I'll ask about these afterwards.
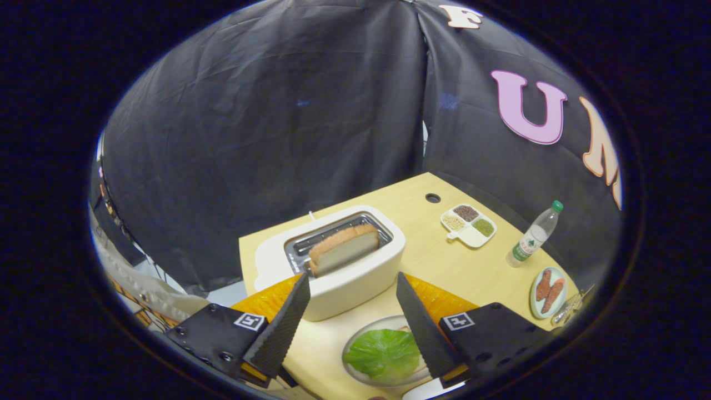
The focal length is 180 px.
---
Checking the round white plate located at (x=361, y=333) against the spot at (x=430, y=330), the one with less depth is the spot at (x=430, y=330).
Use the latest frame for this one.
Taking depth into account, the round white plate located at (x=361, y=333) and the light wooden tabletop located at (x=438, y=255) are 10.8 inches apart.
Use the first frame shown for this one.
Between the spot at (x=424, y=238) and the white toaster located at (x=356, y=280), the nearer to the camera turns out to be the white toaster located at (x=356, y=280).
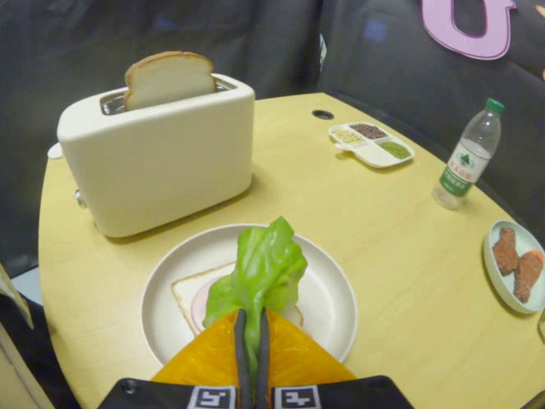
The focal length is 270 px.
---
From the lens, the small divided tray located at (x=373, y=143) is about 19.9 inches away.
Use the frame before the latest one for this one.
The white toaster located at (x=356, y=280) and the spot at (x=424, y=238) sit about 12.1 inches from each other.
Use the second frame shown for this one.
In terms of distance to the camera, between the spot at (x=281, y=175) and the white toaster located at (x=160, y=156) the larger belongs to the spot at (x=281, y=175).
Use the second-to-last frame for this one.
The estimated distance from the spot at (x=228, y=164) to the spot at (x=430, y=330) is 29.6 inches.
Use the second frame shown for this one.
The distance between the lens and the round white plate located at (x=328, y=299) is 10.1 inches.
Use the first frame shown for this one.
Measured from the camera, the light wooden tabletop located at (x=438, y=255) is 16.1 inches away.
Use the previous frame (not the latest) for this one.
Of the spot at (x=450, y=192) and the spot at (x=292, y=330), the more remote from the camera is the spot at (x=450, y=192).
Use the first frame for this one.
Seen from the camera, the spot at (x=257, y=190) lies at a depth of 25.7 inches.
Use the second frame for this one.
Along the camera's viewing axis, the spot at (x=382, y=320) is 10.2 inches out.
